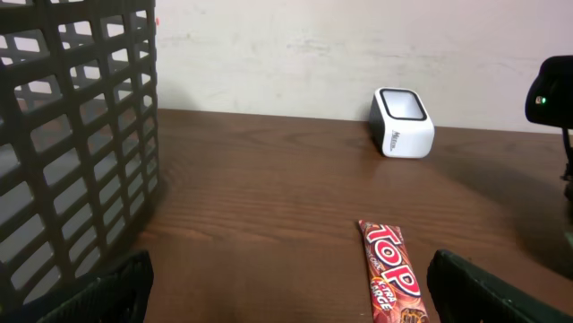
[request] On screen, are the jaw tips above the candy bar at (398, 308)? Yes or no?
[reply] yes
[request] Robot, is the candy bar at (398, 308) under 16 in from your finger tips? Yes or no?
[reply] yes
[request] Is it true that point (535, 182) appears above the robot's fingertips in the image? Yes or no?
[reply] yes
